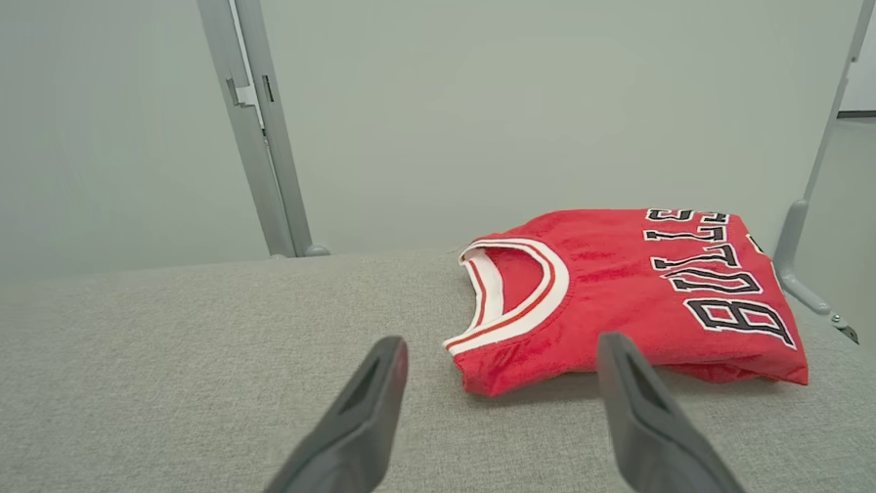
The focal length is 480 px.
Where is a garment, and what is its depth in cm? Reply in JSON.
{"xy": [652, 274], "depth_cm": 31.9}
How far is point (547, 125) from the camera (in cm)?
74.8
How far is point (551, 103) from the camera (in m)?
0.733
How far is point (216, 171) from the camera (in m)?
0.698
